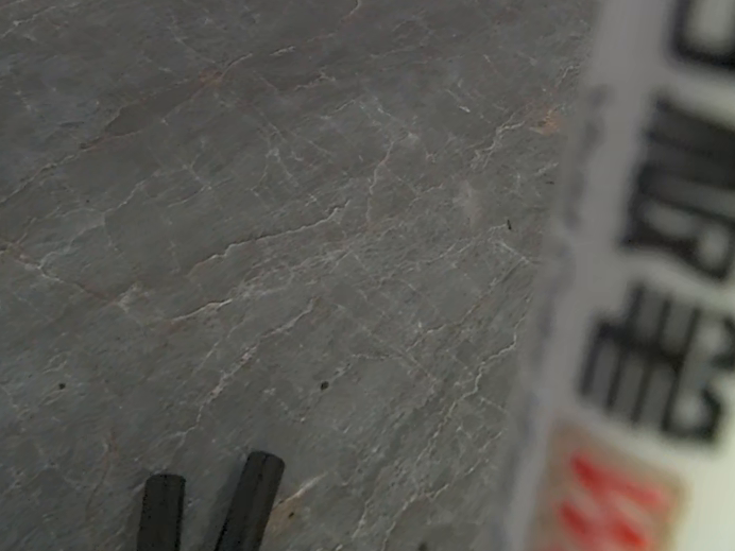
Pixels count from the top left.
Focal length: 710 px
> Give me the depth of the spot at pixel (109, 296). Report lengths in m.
0.304
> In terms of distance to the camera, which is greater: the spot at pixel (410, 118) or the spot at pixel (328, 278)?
spot at pixel (410, 118)
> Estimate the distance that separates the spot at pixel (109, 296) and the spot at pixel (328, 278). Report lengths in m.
0.086
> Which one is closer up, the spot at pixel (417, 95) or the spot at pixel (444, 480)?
spot at pixel (444, 480)
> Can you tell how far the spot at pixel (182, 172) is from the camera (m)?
0.340
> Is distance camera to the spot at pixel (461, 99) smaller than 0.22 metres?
no
